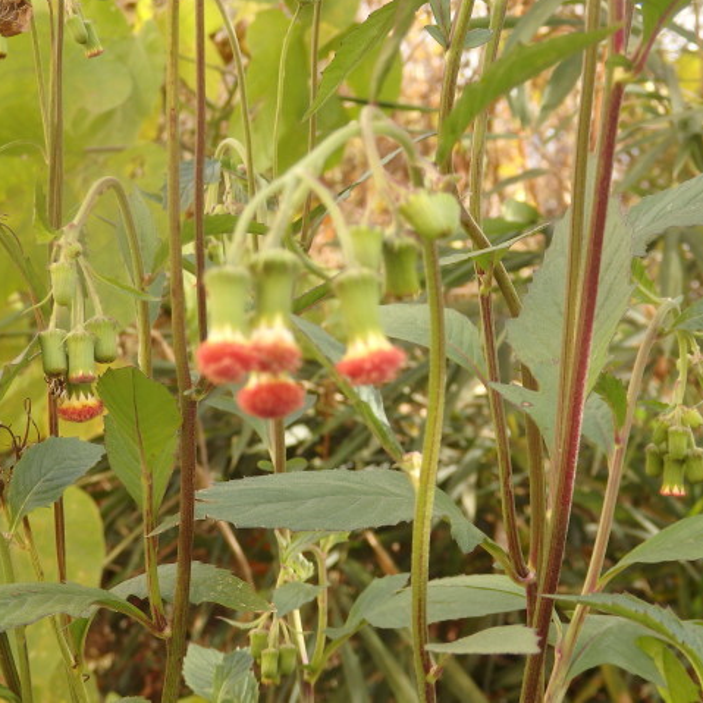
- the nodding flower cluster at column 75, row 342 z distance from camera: 28.0 centimetres
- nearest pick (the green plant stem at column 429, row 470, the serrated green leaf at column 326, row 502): The green plant stem
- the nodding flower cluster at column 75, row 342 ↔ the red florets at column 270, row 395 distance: 10.1 centimetres
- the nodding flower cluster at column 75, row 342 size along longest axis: 3.0 centimetres
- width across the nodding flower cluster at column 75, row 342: 1.3 centimetres
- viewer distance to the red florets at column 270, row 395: 18.9 centimetres
